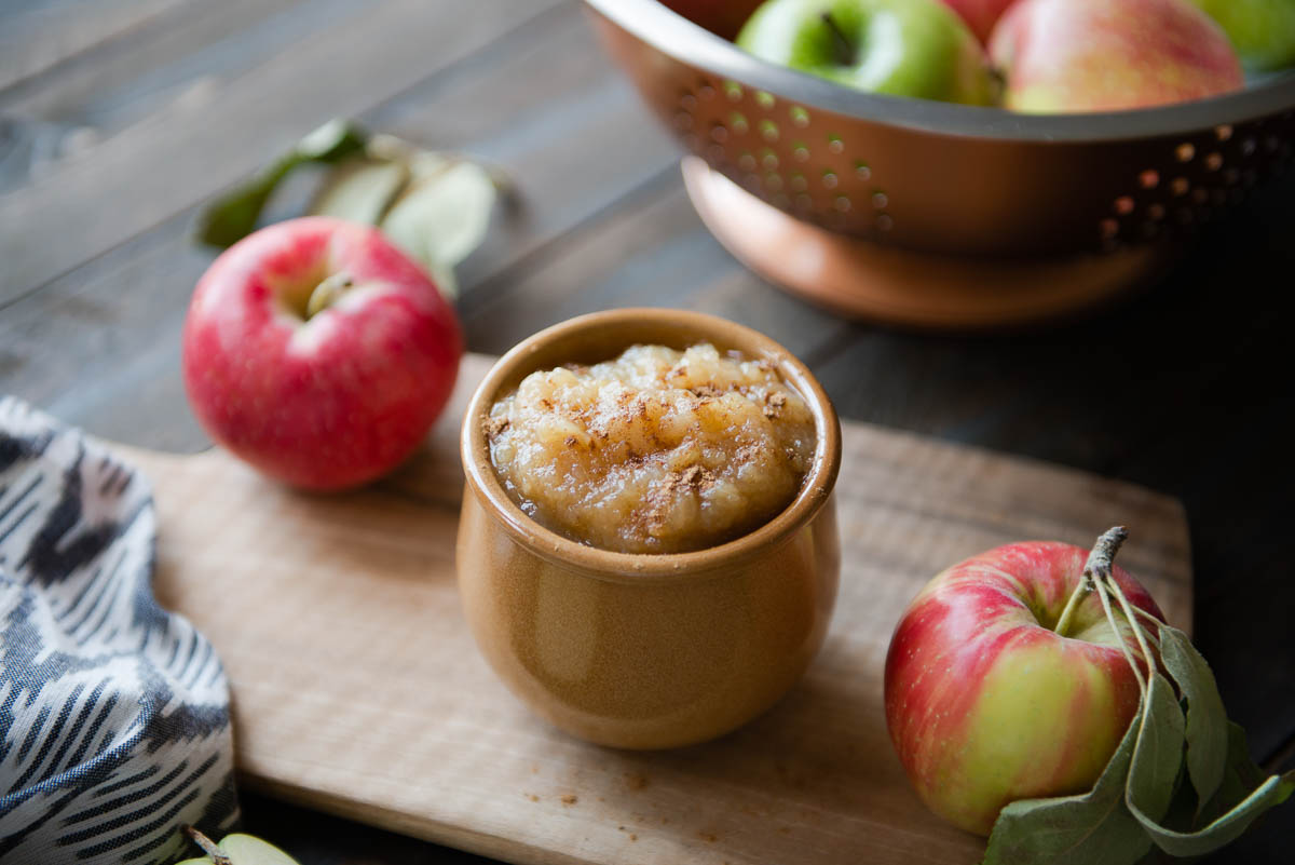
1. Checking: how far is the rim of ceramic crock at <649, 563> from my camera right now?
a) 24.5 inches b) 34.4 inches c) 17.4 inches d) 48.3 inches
c) 17.4 inches
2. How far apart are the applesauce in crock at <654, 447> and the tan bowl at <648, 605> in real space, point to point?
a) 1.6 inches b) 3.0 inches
a) 1.6 inches
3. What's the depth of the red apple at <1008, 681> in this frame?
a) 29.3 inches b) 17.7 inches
b) 17.7 inches
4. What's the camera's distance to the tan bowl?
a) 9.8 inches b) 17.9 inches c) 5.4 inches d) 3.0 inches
b) 17.9 inches
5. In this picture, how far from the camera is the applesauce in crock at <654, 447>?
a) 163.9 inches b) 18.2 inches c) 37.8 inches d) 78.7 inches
b) 18.2 inches
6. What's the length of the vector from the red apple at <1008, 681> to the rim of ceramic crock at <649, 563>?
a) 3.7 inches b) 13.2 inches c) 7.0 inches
a) 3.7 inches
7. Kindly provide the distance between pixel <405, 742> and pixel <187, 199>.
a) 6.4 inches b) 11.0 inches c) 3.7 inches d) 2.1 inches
b) 11.0 inches
